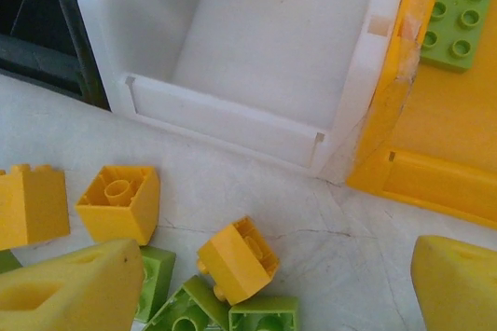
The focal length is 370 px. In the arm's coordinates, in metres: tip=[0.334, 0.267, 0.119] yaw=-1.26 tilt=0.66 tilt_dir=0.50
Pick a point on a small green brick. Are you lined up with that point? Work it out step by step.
Small green brick: at (451, 40)
Going straight down, the gripper lands at: (303, 221)
Offset right in the image ~ 0.077 m
Offset up in the image ~ 0.089 m
Image right, in the arm's axes = (cos(yaw), sin(yaw)) = (cos(-1.26), sin(-1.26)) = (0.306, -0.952)
Image up, in the arm's axes = (-sin(yaw), cos(yaw)) = (0.952, 0.306)
Move = offset right * image right + offset up * image up = 0.077 * (0.306, -0.952) + 0.089 * (0.952, 0.306) = (0.108, -0.046) m
New position = tip + move = (0.334, 0.267) + (0.108, -0.046) = (0.442, 0.221) m
Length of the move = sqrt(0.108**2 + (-0.046)**2) = 0.117 m
Lined up (within 0.02 m)? 0.117 >= 0.02, so no
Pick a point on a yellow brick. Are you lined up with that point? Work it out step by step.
Yellow brick: at (22, 201)
Going straight down, the gripper lands at: (303, 221)
Offset right in the image ~ -0.144 m
Offset up in the image ~ 0.012 m
Image right, in the arm's axes = (cos(yaw), sin(yaw)) = (cos(-1.26), sin(-1.26)) = (0.306, -0.952)
Image up, in the arm's axes = (-sin(yaw), cos(yaw)) = (0.952, 0.306)
Move = offset right * image right + offset up * image up = -0.144 * (0.306, -0.952) + 0.012 * (0.952, 0.306) = (-0.033, 0.141) m
New position = tip + move = (0.334, 0.267) + (-0.033, 0.141) = (0.301, 0.408) m
Length of the move = sqrt((-0.033)**2 + 0.141**2) = 0.145 m
Lined up (within 0.02 m)? 0.145 >= 0.02, so no
